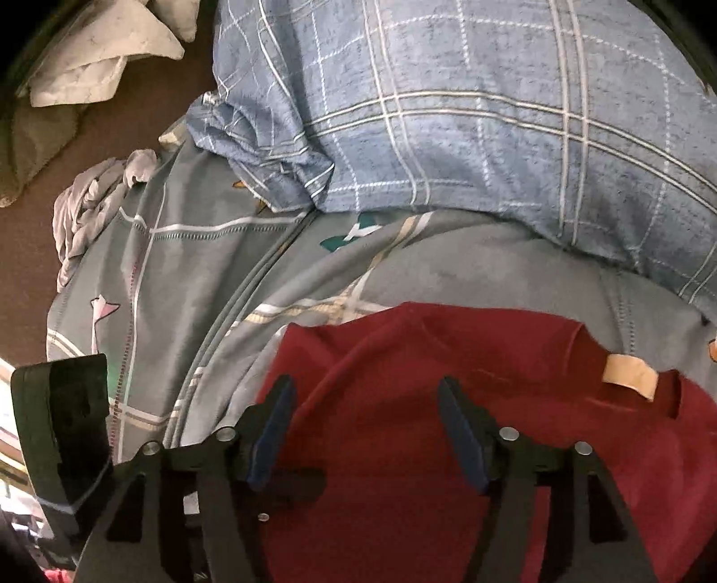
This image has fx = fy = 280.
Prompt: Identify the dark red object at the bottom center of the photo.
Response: It is a dark red garment that looks like a shirt.

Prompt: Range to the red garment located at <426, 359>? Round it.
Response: 6 inches

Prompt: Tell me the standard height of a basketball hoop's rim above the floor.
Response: A standard basketball rim is 10 feet (about 3.05 meters) above the floor.

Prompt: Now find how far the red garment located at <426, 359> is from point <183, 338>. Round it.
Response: 9 inches

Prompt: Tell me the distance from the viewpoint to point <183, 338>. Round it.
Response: 9 inches

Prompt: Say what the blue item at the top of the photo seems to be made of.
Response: Woven fabric, possibly denim

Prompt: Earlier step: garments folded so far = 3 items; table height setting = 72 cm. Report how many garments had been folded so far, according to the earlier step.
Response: 3 items

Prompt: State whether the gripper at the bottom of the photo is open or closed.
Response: The gripper is open, with a wide gap between its two fingers.

